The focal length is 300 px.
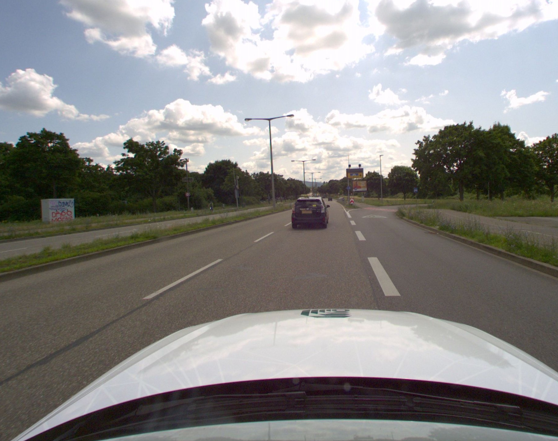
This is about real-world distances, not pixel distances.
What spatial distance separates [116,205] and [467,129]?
55127 mm

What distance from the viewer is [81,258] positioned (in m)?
8.36

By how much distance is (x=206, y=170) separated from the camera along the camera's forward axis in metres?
78.1

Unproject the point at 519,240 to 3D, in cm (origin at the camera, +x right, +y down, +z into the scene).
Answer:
(633, 54, 704)

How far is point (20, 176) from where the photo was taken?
4293 cm

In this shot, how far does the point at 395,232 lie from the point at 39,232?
18303mm

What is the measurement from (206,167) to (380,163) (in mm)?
47114

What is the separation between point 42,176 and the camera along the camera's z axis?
146 feet

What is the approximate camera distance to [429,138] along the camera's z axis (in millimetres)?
42949

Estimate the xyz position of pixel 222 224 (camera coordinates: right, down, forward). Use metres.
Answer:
(-2.97, 0.18, 17.02)

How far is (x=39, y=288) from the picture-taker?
5.84 metres

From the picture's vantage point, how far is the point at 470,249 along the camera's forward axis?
7.74m

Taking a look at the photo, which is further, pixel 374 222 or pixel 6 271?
pixel 374 222

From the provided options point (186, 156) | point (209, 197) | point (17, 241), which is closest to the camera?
point (17, 241)

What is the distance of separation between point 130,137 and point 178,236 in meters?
42.9

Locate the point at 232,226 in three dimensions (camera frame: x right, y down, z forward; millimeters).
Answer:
(-2373, 270, 16549)

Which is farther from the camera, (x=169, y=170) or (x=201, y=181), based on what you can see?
(x=201, y=181)

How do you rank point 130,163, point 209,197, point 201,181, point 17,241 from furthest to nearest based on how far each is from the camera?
1. point 201,181
2. point 209,197
3. point 130,163
4. point 17,241

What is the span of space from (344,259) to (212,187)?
239ft

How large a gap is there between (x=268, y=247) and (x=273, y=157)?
25.5 m

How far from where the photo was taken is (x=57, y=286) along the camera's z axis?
5.84 metres

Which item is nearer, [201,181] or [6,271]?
[6,271]

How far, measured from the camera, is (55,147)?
137 feet
